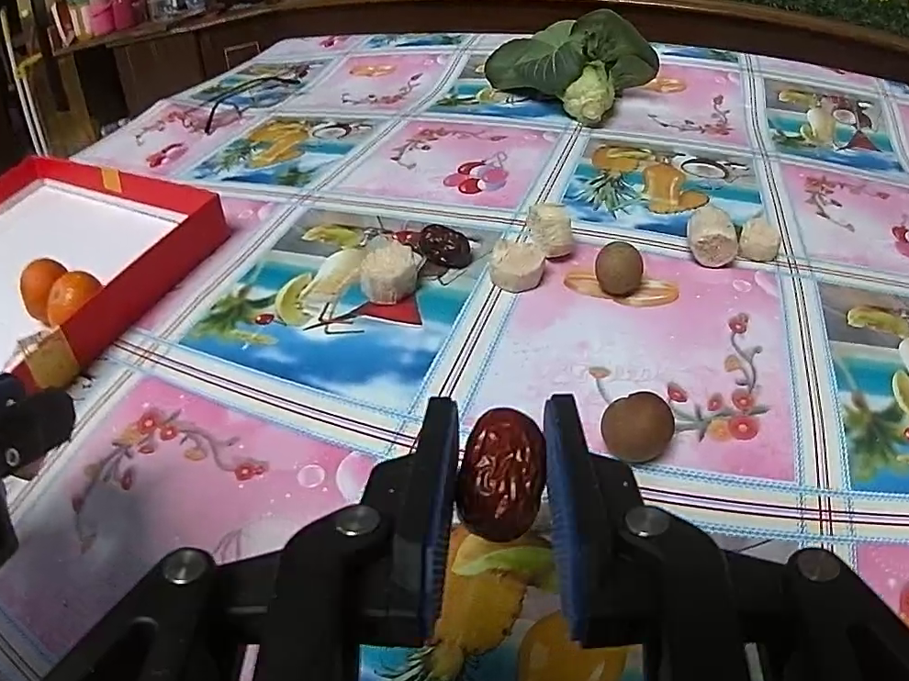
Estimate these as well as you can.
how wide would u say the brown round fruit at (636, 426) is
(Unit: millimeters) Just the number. 25
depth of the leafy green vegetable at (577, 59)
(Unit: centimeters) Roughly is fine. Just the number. 41
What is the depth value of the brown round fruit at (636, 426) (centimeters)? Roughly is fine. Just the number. 17
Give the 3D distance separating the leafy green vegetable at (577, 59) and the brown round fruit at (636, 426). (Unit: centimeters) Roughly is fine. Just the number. 32
